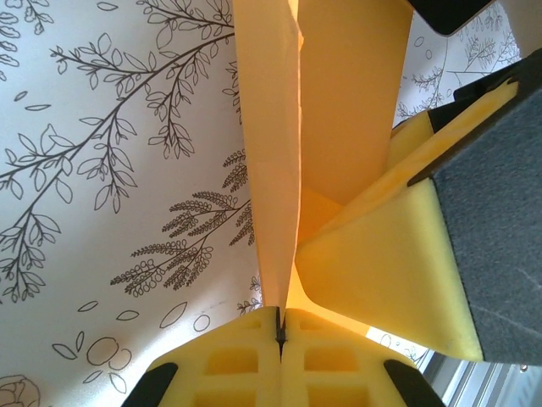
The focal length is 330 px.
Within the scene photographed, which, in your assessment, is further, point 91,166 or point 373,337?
point 373,337

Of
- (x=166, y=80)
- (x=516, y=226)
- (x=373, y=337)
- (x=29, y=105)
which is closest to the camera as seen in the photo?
(x=516, y=226)

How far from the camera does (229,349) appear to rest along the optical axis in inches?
2.77

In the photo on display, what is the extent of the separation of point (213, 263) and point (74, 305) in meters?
0.04

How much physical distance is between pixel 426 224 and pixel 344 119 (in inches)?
2.97

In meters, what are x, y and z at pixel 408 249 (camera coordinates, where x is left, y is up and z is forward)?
(-0.025, -0.009, 0.061)

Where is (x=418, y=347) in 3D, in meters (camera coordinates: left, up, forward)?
(-0.087, -0.086, 0.197)

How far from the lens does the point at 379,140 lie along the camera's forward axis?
0.411 ft

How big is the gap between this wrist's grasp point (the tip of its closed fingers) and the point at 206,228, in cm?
4.5

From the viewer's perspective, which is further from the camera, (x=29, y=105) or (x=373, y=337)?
(x=373, y=337)

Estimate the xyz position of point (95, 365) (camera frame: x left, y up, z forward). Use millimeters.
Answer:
(55, -49, 100)

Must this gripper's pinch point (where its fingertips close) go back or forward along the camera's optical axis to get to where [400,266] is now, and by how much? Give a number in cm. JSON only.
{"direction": "back", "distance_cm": 3.0}

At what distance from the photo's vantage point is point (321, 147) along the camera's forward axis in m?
0.12

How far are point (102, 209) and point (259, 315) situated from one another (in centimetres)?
5.8

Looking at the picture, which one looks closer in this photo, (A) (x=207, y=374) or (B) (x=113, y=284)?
(A) (x=207, y=374)

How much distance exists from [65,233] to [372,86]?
11.6cm

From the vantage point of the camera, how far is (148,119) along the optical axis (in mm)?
108

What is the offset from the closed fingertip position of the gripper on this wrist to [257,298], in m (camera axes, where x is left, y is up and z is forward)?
(0.008, -0.004, 0.038)

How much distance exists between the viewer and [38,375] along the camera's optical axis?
0.301 feet

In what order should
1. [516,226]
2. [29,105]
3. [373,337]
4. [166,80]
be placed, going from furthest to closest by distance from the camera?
[373,337], [166,80], [29,105], [516,226]

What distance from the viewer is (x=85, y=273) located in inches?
3.85

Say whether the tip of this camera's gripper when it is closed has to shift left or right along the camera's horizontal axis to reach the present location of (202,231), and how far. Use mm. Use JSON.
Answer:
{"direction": "left", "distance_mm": 27}

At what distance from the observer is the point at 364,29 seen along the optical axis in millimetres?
127

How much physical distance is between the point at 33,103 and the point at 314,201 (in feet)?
0.30

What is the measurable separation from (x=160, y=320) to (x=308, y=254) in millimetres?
59

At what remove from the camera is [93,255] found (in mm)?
99

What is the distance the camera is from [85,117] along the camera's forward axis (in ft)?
0.32
